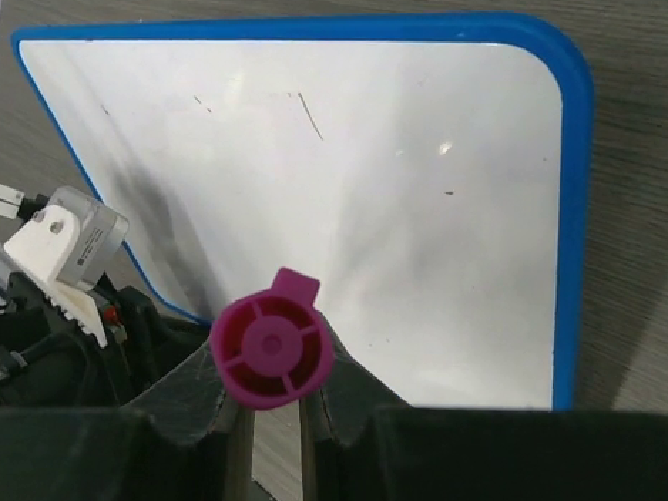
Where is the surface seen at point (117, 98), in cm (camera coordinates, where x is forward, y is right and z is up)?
(25.9, -10.4, 7.3)

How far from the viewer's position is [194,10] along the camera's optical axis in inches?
16.26

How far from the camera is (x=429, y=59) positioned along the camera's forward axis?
14.7cm

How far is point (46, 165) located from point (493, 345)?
0.521 m

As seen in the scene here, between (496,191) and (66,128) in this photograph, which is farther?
(66,128)

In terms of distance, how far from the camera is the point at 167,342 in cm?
31.2

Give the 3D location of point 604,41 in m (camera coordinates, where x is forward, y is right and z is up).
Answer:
(0.254, 0.119, 0.092)

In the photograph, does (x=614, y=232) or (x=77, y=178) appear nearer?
(x=614, y=232)

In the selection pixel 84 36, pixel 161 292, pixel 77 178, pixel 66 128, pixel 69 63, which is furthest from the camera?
pixel 77 178

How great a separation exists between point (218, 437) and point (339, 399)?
0.092 feet

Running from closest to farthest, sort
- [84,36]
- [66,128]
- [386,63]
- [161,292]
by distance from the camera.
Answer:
1. [386,63]
2. [84,36]
3. [66,128]
4. [161,292]

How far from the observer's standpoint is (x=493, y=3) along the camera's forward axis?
0.282 m

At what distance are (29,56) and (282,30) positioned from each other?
0.191m

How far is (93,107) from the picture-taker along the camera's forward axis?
28.1cm

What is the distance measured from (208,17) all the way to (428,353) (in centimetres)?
30.1

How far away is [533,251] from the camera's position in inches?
6.69

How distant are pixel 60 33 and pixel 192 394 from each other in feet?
0.799

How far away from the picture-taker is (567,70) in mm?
131

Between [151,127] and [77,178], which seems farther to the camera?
[77,178]

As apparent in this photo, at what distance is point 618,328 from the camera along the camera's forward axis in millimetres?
256

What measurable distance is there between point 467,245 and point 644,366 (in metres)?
0.123

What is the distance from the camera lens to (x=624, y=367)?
255 mm

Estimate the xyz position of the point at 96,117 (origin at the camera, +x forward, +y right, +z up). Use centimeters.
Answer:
(28.6, -12.6, 7.1)
